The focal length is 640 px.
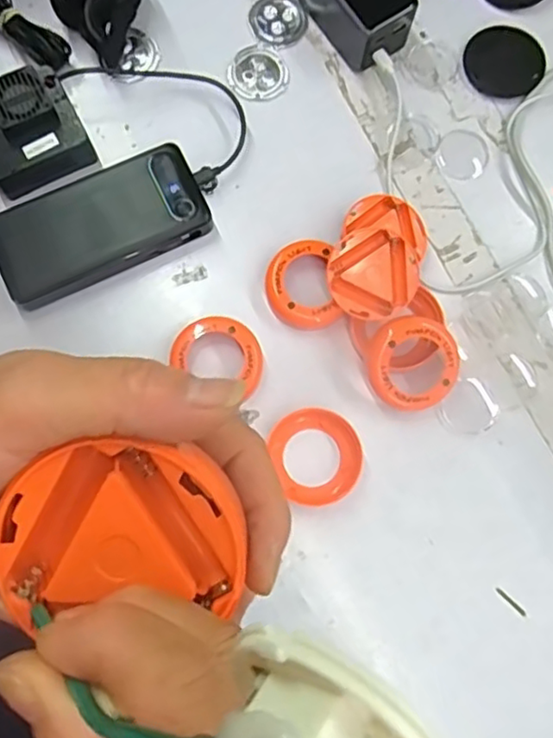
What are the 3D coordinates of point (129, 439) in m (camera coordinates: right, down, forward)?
(-0.038, 0.018, 0.163)

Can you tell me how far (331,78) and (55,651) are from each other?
1.627ft

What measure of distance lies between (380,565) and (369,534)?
22mm

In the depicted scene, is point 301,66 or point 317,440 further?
point 301,66

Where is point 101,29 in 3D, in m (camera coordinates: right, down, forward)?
(-0.138, -0.266, 0.495)

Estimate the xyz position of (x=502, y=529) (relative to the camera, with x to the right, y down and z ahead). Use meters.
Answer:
(0.162, 0.115, 0.457)

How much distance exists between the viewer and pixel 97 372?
16.3 centimetres

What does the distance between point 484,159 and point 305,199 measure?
151 millimetres

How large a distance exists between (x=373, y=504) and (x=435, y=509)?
0.145 ft

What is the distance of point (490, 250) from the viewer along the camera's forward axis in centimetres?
49.6

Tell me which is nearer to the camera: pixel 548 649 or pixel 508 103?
pixel 548 649

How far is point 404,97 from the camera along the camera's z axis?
51.1 centimetres

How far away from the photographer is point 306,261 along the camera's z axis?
1.596 feet

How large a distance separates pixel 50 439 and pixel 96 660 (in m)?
0.055

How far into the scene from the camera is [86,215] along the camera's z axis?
462mm

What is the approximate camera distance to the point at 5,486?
16.7 cm

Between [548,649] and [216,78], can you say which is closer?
[548,649]

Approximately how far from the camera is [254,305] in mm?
477

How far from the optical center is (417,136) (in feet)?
1.682

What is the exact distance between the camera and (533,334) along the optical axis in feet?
1.578

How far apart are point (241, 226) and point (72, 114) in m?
0.152
